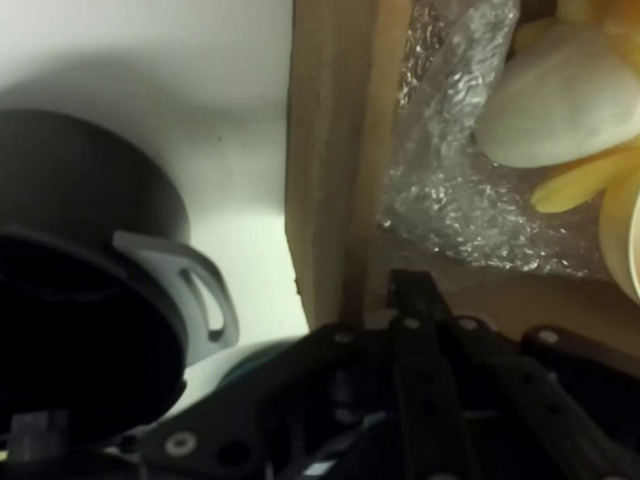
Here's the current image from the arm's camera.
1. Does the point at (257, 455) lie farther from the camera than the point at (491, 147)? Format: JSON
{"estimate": false}
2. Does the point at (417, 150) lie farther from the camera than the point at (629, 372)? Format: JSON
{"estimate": true}
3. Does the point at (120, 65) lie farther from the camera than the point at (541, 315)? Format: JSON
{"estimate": false}
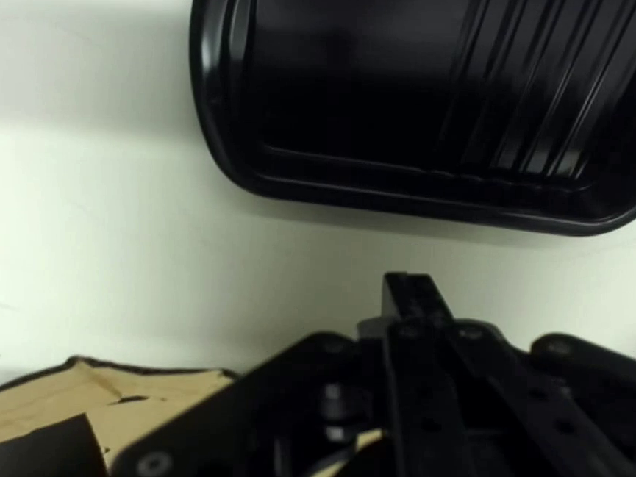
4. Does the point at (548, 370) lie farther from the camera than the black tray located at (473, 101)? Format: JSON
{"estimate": false}
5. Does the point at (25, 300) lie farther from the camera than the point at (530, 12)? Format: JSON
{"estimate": true}
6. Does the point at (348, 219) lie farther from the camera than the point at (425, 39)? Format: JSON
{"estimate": true}
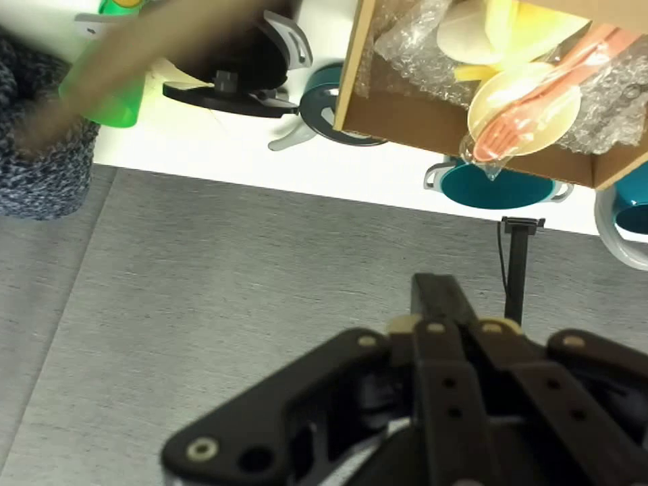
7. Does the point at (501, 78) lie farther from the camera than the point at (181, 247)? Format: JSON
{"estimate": false}
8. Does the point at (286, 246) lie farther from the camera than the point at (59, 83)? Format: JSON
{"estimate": true}
